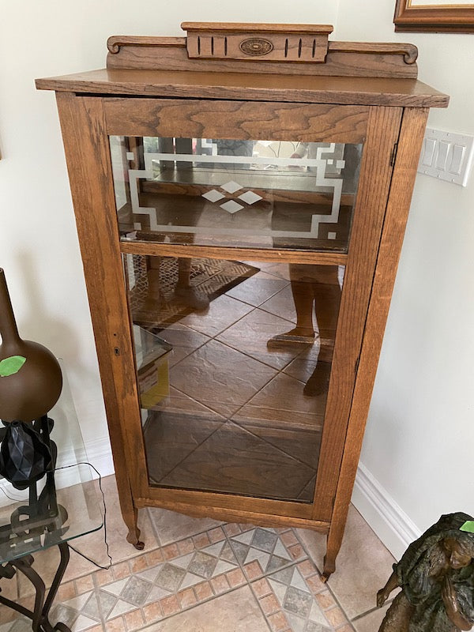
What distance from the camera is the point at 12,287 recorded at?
4.25 ft

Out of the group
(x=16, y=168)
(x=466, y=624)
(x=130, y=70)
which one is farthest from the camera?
(x=16, y=168)

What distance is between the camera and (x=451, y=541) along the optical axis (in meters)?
0.84

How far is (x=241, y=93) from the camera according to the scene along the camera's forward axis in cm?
76

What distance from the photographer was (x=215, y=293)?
1076mm

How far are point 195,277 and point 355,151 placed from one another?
1.34 feet

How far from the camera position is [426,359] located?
1195 millimetres

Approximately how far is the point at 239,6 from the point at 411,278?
2.50 ft

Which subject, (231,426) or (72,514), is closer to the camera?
(72,514)

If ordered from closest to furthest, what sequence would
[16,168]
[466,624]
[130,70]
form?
[466,624] → [130,70] → [16,168]

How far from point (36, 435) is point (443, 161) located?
106 cm

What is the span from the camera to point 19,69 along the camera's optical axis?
42.7 inches

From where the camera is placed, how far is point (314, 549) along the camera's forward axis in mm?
1434

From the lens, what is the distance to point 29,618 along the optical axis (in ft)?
4.08

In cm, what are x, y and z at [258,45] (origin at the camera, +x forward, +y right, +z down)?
(96, 4, -53)

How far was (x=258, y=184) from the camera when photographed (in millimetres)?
897

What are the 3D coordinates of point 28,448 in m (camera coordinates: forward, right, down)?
(1.07, -0.45, 0.29)

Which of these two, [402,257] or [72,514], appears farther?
[402,257]

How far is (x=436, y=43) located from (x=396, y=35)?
0.12 m

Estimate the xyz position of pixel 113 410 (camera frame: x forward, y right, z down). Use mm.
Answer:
(1125, -283, 216)

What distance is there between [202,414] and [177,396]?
0.08 meters

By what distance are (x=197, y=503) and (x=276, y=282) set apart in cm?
62

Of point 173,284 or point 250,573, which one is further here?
point 250,573
